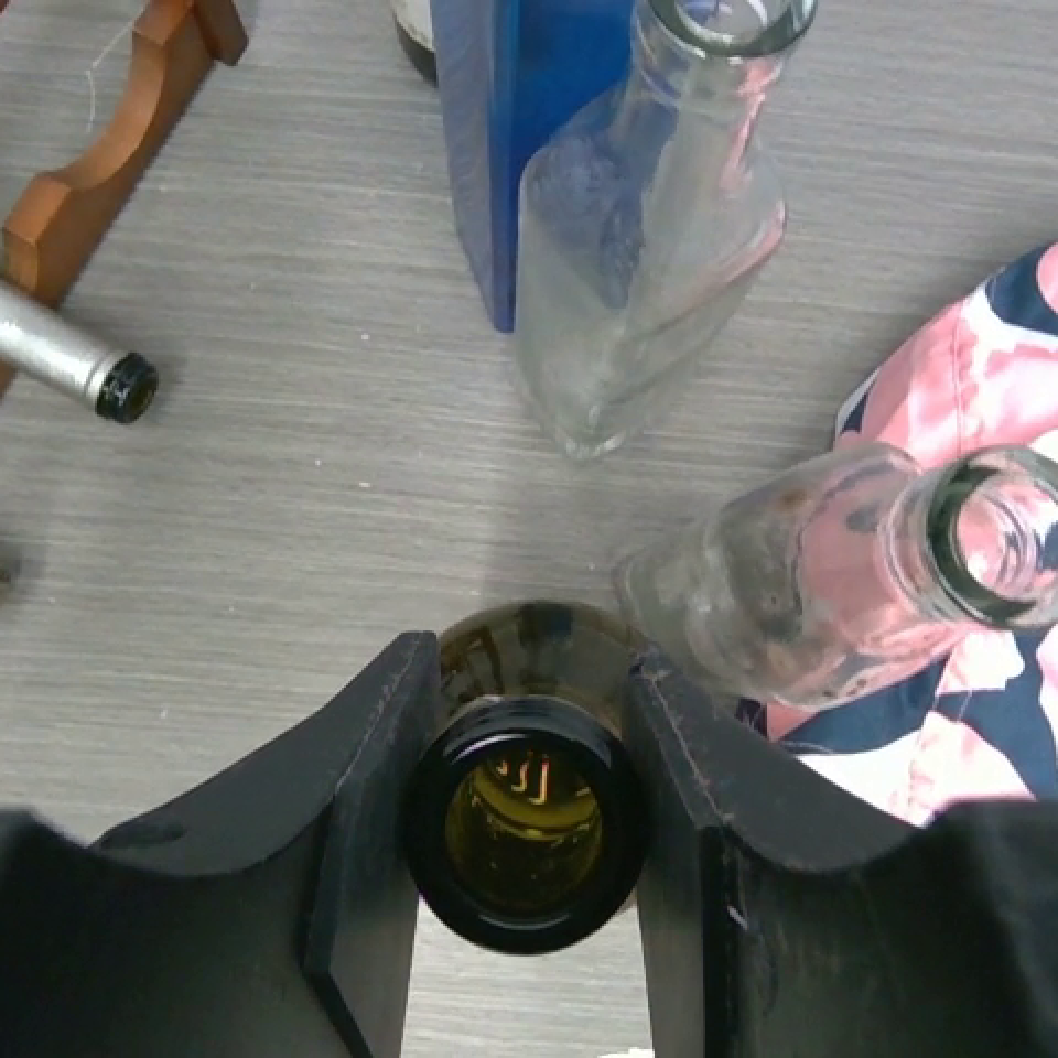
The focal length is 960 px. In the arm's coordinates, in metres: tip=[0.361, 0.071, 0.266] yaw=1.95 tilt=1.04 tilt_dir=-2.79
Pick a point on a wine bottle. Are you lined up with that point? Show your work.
Wine bottle: pixel (525, 803)
Spot straight below the gripper: (524, 656)
Error right in the picture ≈ -0.001 m
Error up in the picture ≈ -0.020 m
Picture right, in the arm's axes = (cos(yaw), sin(yaw)) = (cos(1.95), sin(1.95)) = (-0.370, 0.929)
Picture up, in the arm's axes = (-sin(yaw), cos(yaw)) = (-0.929, -0.370)
Move = error right * picture right + error up * picture up = -0.001 * (-0.370, 0.929) + (-0.020) * (-0.929, -0.370) = (0.019, 0.006) m
New position = tip + move = (0.361, 0.071) + (0.019, 0.006) = (0.380, 0.077) m
Length of the move = sqrt(0.019^2 + 0.006^2) = 0.01992 m
Lined up (within 0.02 m)? 0.01992 < 0.02, so yes
